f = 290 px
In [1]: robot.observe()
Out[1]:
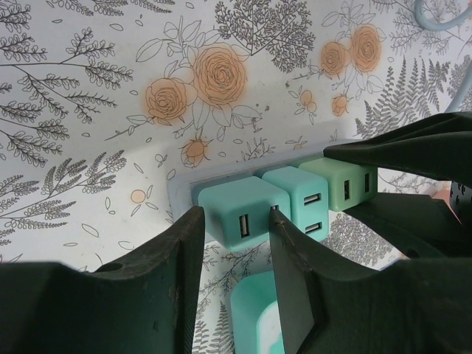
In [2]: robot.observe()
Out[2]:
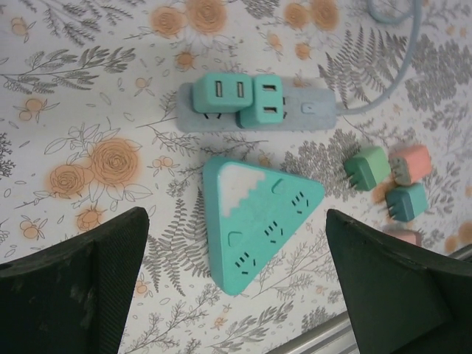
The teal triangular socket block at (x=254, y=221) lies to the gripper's right.
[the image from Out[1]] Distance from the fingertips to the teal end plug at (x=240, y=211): 0.3 inches.
